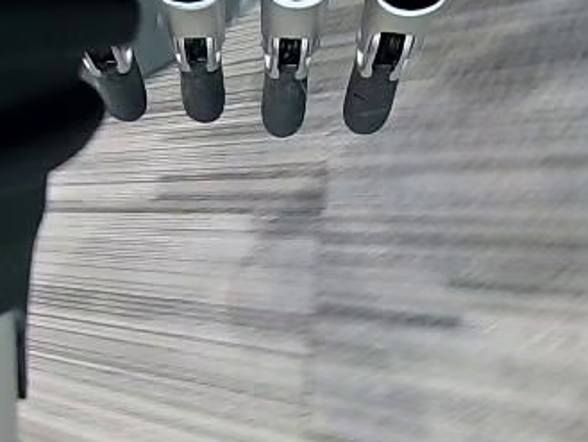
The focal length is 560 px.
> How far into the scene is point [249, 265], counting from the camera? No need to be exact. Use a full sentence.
From the lens, point [249, 265] is about 56 centimetres away.
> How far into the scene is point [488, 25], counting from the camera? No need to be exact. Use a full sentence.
From the lens, point [488, 25] is about 48 centimetres away.
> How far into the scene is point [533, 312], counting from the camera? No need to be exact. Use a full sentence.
From the lens, point [533, 312] is about 43 centimetres away.
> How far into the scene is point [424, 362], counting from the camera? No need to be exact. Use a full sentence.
From the lens, point [424, 362] is about 46 centimetres away.
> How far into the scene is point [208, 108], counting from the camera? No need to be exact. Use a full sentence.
From the lens, point [208, 108] is about 21 centimetres away.
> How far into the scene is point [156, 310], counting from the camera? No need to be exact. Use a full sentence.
From the lens, point [156, 310] is about 61 centimetres away.
